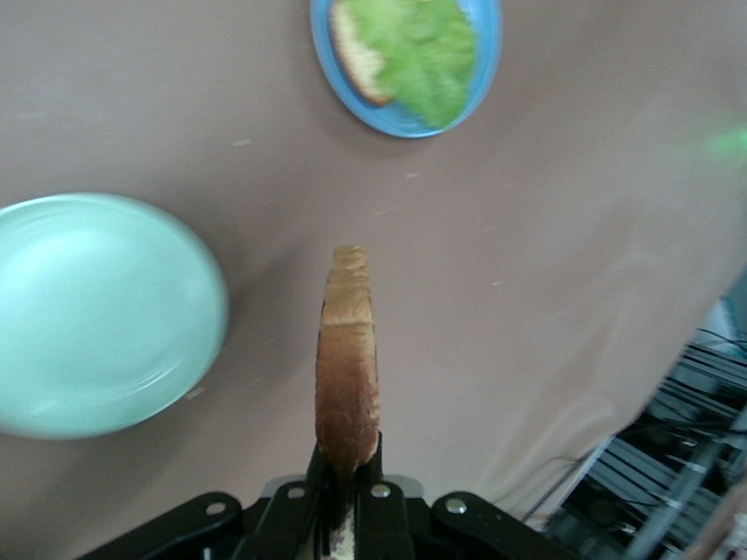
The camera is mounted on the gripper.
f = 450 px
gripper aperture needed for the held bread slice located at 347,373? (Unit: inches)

0.7 inches

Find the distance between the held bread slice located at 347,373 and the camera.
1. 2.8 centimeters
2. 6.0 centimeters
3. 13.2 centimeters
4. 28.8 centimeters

3. 13.2 centimeters

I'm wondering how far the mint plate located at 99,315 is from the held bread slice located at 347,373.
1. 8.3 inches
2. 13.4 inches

2. 13.4 inches

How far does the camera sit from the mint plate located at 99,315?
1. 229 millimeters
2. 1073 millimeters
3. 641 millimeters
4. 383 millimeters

4. 383 millimeters

